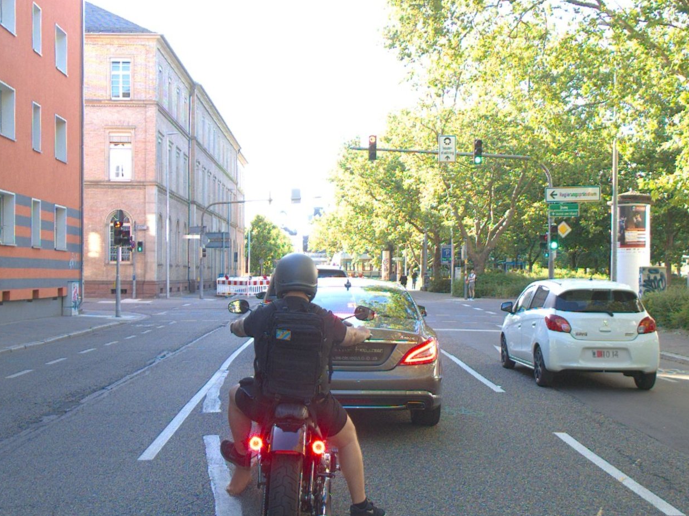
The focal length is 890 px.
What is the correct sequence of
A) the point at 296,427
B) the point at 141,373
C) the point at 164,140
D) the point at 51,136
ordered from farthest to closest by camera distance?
the point at 164,140 > the point at 51,136 > the point at 141,373 > the point at 296,427

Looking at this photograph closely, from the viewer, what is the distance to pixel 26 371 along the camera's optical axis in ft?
46.6

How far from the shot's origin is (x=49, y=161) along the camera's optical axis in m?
27.6

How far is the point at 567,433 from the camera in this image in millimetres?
8627

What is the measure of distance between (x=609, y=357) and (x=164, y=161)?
1674 inches

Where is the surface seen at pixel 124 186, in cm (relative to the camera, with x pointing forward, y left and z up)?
(4820, 1193, 368)

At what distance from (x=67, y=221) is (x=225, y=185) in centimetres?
5021

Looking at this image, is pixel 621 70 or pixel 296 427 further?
pixel 621 70

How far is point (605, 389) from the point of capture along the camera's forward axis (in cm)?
1211

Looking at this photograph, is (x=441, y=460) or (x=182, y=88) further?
(x=182, y=88)

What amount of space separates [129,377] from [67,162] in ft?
58.6

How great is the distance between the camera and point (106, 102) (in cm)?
4813

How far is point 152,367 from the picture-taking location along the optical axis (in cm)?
1458

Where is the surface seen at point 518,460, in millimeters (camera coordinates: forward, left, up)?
(7352, -1437, -1596)

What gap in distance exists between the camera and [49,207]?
27530 millimetres

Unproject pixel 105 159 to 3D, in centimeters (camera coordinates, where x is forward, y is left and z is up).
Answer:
(4821, 1290, 509)

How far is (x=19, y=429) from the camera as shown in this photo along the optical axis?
29.2 feet

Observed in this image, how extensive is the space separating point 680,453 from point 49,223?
2330 cm

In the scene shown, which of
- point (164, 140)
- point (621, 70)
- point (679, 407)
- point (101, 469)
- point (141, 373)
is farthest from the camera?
point (164, 140)

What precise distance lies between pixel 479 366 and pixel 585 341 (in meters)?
3.31

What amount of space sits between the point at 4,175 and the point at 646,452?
1991 cm

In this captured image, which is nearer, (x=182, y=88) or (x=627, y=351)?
(x=627, y=351)

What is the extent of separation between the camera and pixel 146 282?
48159mm
